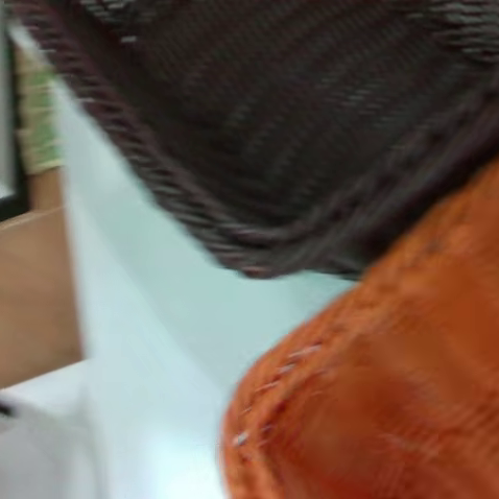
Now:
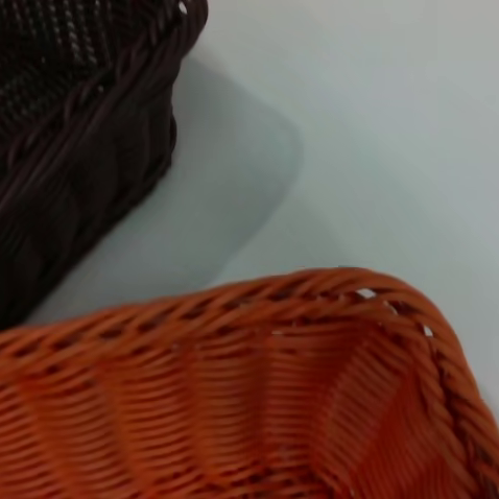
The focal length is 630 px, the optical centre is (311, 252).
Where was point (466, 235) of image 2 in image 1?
out of view
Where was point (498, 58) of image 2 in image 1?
out of view
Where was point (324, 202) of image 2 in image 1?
out of view
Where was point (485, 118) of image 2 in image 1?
out of view
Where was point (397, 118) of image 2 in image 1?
out of view
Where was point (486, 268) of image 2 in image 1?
out of view
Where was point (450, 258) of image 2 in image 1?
out of view
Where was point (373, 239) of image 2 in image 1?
out of view
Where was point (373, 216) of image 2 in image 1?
out of view
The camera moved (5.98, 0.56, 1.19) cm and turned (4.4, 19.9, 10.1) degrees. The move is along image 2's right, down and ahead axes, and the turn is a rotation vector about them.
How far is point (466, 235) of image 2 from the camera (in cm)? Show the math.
Same point in image 1: out of view, so can't triangulate
Depth ≈ 30.3 cm
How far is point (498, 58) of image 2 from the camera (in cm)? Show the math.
Same point in image 1: out of view, so can't triangulate
Depth ≈ 35.7 cm
